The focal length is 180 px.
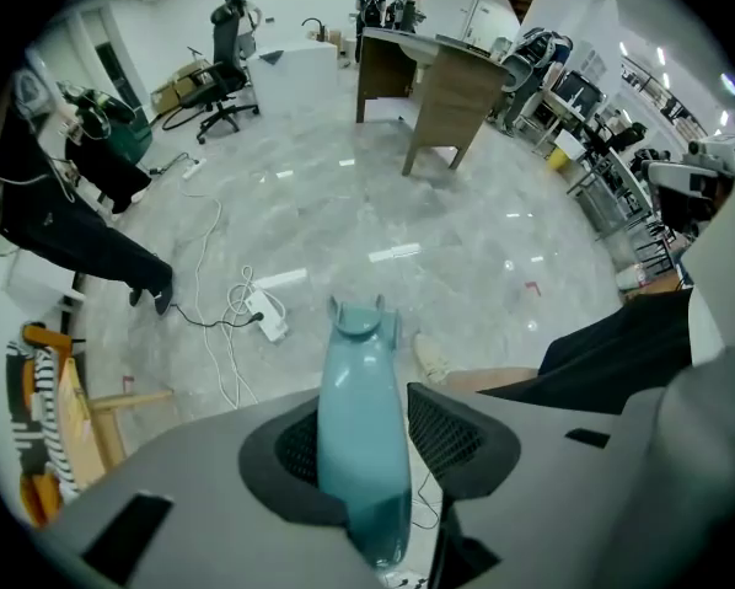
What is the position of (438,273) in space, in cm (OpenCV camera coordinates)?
(33.0, -9.9, 83.1)

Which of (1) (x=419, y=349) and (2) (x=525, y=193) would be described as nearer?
(1) (x=419, y=349)

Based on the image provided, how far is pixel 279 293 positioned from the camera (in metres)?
0.740

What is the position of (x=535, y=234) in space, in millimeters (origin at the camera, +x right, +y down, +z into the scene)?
(1192, -435, 1011)

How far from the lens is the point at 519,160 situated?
4.367 ft

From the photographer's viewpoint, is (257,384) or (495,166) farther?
(495,166)

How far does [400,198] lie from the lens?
0.947 m

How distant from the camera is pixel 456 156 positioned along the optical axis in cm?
98.9

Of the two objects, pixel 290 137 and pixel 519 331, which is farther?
pixel 290 137

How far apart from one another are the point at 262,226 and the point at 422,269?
801 millimetres

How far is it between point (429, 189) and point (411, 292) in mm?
673

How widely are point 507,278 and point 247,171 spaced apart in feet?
5.464

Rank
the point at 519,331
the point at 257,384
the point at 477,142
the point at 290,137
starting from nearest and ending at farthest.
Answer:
the point at 257,384 → the point at 519,331 → the point at 290,137 → the point at 477,142

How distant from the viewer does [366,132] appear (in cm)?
113.4

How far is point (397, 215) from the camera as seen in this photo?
0.908 m

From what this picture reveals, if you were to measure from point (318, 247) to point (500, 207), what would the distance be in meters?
1.216

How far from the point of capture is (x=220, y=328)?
671 millimetres

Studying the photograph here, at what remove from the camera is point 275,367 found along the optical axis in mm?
655

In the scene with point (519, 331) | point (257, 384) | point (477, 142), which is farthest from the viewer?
point (477, 142)

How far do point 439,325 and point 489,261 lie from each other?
1.606 ft

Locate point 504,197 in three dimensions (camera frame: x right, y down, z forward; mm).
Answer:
(998, -718, 1078)

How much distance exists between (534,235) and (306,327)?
1.541 m

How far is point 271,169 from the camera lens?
947mm
